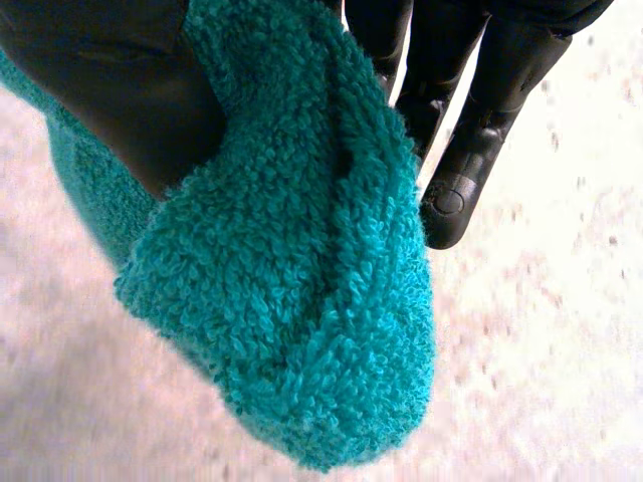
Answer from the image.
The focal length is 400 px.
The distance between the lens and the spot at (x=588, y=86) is 59 centimetres.
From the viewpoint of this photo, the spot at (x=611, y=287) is 57 centimetres away.
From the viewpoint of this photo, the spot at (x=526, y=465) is 50 centimetres away.
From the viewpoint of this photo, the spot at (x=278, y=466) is 42 centimetres away.
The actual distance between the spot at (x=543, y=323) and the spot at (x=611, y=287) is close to 14 centimetres.
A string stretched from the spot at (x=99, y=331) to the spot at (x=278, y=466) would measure 23 centimetres.
